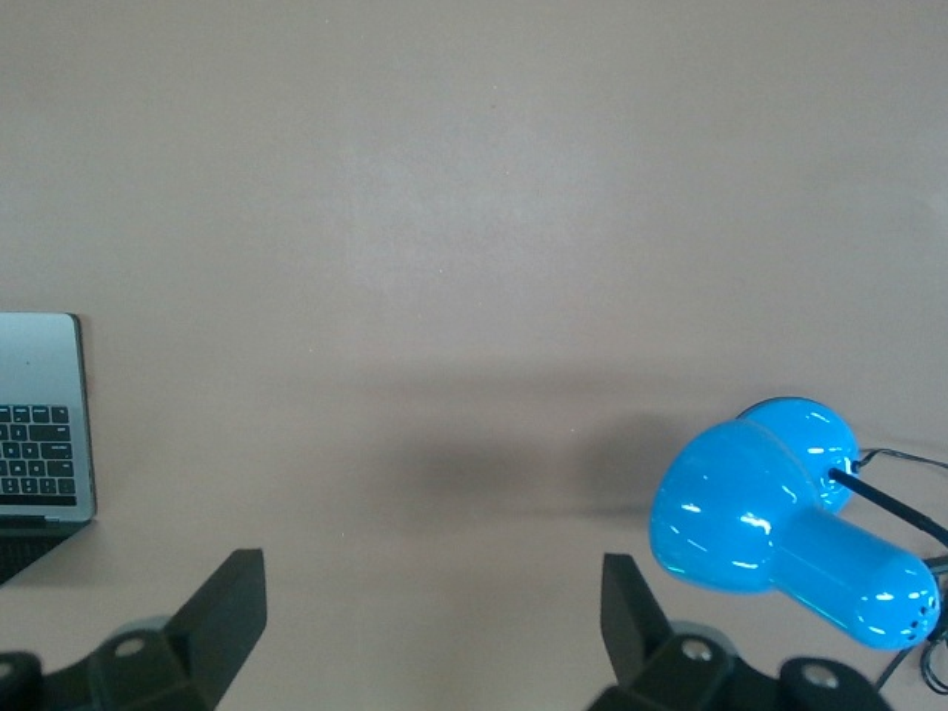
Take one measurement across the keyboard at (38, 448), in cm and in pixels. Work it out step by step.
Actual size: about 10.5 cm
Edge pixels: (38, 405), (38, 505)
Apparent size = 505 - 405 = 100 px
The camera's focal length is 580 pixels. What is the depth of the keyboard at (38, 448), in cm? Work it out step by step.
Depth = focal length * actual size / apparent size = 580 * 10.5 / 100 = 60.9 cm
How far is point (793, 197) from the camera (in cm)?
53.7
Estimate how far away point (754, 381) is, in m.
0.562
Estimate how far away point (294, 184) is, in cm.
53.8
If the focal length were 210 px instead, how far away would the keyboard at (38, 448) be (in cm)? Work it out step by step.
Depth = focal length * actual size / apparent size = 210 * 10.5 / 100 = 22.1 cm
